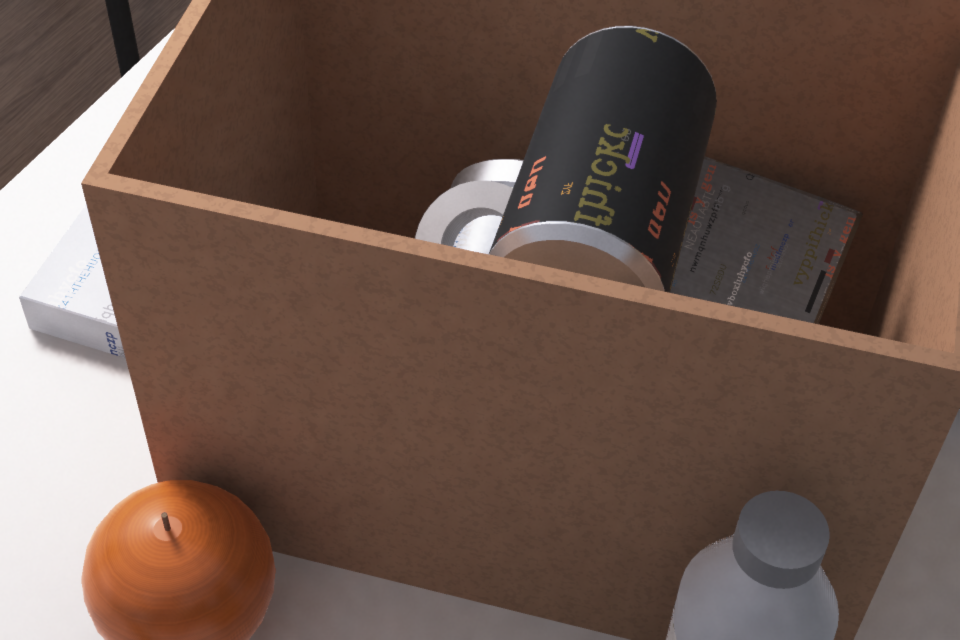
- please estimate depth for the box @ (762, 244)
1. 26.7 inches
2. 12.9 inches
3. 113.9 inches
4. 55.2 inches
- 1
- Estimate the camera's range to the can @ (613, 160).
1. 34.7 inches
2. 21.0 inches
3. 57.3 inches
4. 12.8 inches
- 2
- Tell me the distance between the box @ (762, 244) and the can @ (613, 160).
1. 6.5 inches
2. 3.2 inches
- 1
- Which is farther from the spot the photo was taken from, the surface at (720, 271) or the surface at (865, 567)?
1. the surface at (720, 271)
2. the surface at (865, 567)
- 1
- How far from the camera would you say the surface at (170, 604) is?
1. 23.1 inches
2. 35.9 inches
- 1
